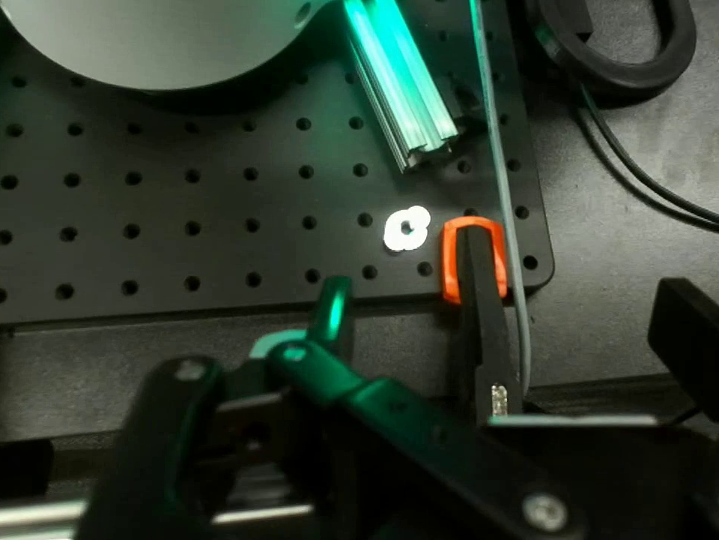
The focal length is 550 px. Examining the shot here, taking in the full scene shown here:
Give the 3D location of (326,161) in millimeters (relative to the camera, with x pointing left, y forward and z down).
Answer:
(15, 258, -50)

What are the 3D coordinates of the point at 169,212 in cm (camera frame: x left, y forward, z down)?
(8.2, 24.7, -2.5)

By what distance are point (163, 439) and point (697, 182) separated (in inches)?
11.45

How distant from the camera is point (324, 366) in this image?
0.111 meters

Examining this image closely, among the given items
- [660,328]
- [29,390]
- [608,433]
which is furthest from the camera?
[29,390]

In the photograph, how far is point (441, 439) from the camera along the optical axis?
82mm

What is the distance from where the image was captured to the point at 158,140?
0.846ft

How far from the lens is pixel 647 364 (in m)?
0.245

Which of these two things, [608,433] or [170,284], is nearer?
[608,433]

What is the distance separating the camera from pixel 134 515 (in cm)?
7.7

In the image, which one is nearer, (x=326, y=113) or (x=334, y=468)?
(x=334, y=468)

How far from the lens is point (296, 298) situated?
0.778 feet

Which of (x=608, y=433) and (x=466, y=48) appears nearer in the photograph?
(x=608, y=433)

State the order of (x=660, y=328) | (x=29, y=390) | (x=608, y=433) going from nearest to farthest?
1. (x=608, y=433)
2. (x=660, y=328)
3. (x=29, y=390)

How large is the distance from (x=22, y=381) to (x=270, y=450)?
0.165 meters

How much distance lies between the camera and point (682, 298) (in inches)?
5.41

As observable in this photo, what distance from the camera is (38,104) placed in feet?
0.855

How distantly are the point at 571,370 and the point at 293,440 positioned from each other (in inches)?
6.60

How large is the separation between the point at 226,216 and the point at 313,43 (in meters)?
0.102

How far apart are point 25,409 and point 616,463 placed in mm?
229

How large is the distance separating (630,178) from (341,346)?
0.218 m

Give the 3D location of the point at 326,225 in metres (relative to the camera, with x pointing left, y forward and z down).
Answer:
(0.015, 0.248, -0.020)

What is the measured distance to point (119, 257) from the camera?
240mm
